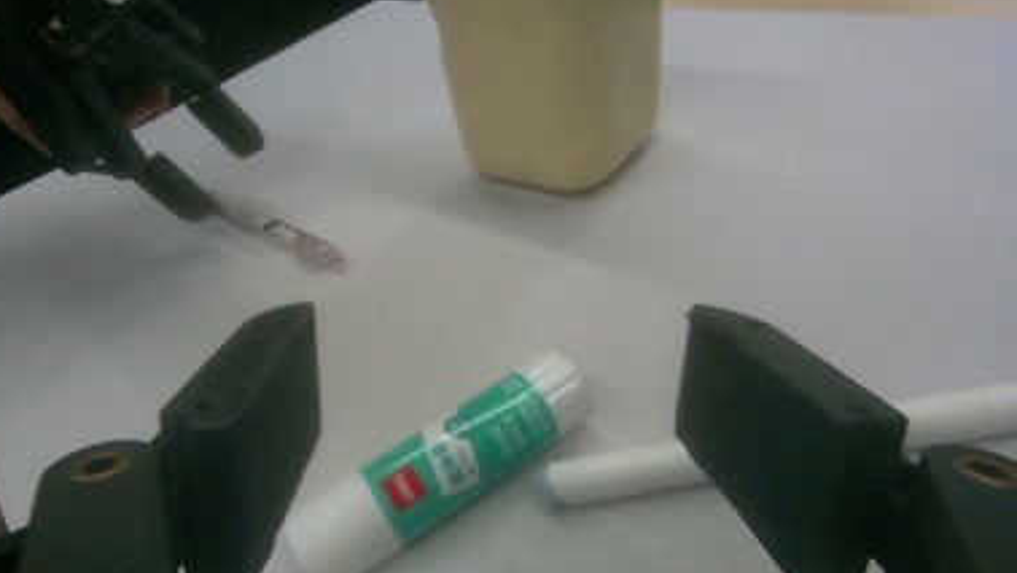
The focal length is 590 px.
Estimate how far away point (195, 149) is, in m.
0.44
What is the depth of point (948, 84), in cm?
28.3
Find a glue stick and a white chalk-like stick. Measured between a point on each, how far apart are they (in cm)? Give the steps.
Glue stick: pixel (356, 523), depth: about 15.9 cm
White chalk-like stick: pixel (972, 415), depth: about 15.6 cm
Offset in the image plane: about 16.9 cm
Depth offset = 15.9 - 15.6 = 0.3 cm
Distance = sqrt(offset in the image plane^2 + depth offset^2) = sqrt(16.9^2 + 0.3^2) = 16.9 cm
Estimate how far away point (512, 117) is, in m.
0.27
